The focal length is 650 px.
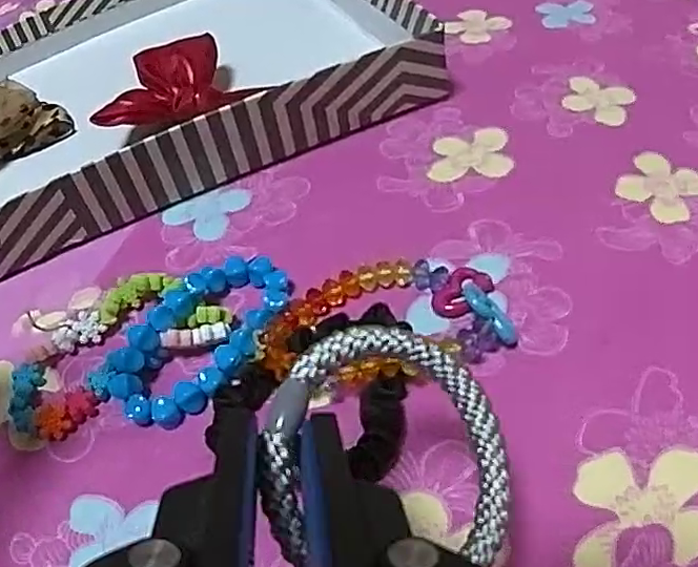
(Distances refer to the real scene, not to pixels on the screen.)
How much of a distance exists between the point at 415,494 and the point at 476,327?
57mm

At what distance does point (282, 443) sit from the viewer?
118 millimetres

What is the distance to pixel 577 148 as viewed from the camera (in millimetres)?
265

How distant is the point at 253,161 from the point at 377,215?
0.209ft

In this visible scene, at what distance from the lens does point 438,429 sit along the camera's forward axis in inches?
7.48

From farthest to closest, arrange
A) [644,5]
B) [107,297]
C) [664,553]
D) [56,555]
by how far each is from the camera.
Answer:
1. [644,5]
2. [107,297]
3. [56,555]
4. [664,553]

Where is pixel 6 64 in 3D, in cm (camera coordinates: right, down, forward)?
(-24.2, -15.8, 39.5)

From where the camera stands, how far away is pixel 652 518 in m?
0.160

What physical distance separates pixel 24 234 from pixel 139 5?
243 millimetres

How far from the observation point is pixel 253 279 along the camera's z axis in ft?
0.775

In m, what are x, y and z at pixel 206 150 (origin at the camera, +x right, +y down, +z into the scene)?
(-0.059, -0.056, 0.262)

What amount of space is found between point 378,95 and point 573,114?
0.092m

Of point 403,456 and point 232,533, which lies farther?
point 403,456

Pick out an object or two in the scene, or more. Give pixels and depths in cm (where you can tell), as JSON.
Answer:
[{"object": "shallow rectangular box lid", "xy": [191, 166], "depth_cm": 26.5}, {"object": "round woven bracelet", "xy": [465, 439]}]

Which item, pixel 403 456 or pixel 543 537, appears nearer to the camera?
pixel 543 537

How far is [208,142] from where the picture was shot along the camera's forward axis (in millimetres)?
260

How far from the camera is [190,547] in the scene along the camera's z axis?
8.1 cm

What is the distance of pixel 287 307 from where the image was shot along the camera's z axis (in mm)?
222
